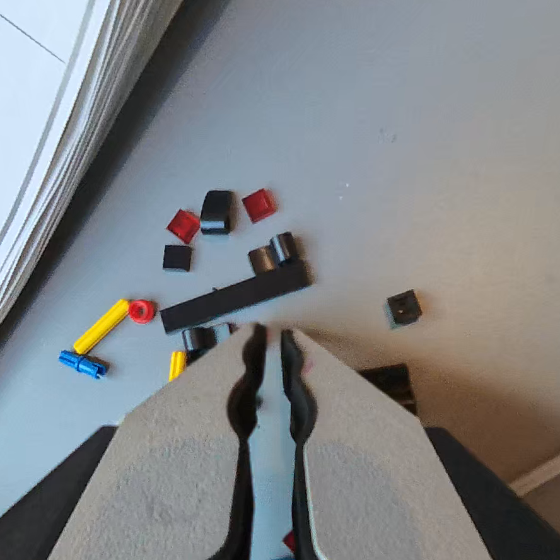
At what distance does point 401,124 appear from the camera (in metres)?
0.164

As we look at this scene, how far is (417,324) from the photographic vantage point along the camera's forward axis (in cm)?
15.1

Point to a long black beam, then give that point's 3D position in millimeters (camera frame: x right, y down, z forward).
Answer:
(235, 296), at (-14, 7, 158)

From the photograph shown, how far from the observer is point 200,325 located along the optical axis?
16.1cm

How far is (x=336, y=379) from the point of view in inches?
4.19

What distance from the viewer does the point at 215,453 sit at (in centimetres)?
8.5

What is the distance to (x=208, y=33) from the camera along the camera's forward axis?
18.1 cm

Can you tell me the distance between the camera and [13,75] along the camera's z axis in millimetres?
155

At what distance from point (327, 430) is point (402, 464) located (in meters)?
0.015

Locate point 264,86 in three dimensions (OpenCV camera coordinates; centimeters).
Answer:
(-0.5, -5.7, 17.4)

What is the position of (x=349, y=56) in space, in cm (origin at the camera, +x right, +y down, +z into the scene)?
(2.1, -6.4, 17.2)

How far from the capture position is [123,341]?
6.47 inches
